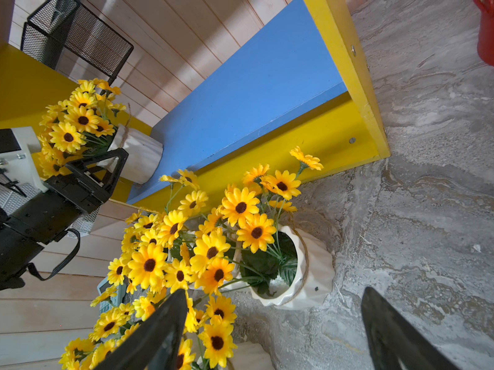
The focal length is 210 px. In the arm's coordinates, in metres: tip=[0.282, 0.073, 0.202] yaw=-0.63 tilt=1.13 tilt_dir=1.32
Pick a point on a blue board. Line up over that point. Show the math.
Blue board: at (280, 77)
Going straight down, the gripper lands at: (386, 308)
Error right in the picture: about -0.030 m
Error up in the picture: about 0.230 m
Picture right, in the arm's axes = (cos(yaw), sin(yaw)) = (cos(-0.63), sin(-0.63)) = (0.808, -0.589)
Picture up, in the arm's axes = (-sin(yaw), cos(yaw)) = (0.589, 0.808)
Move = error right * picture right + error up * picture up = -0.030 * (0.808, -0.589) + 0.230 * (0.589, 0.808) = (0.111, 0.204) m
New position = tip + move = (0.282, 0.073) + (0.111, 0.204) = (0.393, 0.277) m
Length of the move = sqrt(0.111^2 + 0.204^2) = 0.232 m
Lined up to begin with (within 0.02 m)? 0.232 >= 0.02, so no
